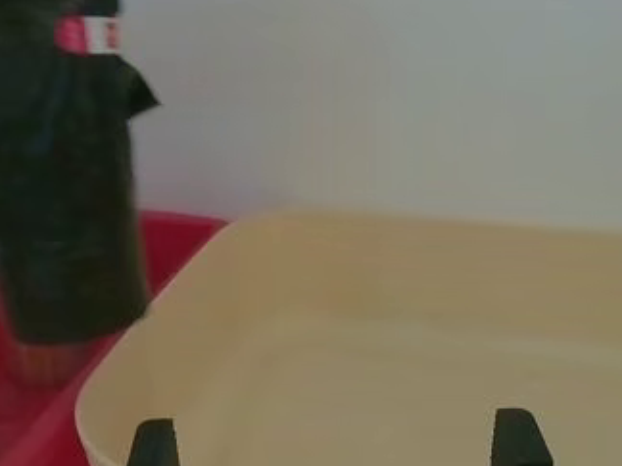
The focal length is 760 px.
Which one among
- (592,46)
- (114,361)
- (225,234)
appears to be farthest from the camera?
(225,234)

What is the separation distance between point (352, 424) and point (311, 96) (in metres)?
0.19

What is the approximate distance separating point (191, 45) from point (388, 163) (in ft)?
0.45

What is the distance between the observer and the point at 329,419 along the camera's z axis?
39.2 centimetres

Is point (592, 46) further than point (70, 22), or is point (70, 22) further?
point (592, 46)

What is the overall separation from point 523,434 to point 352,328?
0.30m

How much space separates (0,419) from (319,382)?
16.9cm

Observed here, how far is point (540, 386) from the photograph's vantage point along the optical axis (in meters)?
0.41

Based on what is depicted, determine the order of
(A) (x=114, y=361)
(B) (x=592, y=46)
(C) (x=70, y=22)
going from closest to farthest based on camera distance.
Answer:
(C) (x=70, y=22), (A) (x=114, y=361), (B) (x=592, y=46)

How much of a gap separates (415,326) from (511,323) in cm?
5.7

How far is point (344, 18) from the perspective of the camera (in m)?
0.42

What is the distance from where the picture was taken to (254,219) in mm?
448

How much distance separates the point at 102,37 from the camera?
22.0 centimetres

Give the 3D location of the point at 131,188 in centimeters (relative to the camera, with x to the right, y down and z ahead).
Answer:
(-5.9, -1.4, 24.8)

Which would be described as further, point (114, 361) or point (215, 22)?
point (215, 22)

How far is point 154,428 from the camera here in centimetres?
16.3

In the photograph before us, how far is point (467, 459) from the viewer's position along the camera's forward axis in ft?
1.20

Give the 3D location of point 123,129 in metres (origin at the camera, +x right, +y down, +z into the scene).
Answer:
(-0.058, -0.032, 0.234)

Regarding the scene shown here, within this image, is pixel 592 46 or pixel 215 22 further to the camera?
pixel 215 22

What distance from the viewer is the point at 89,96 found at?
0.22 metres

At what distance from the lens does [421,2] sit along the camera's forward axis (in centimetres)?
40.5

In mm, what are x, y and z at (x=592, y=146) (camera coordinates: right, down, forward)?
(151, -46, 408)

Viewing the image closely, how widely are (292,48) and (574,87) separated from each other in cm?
15.5
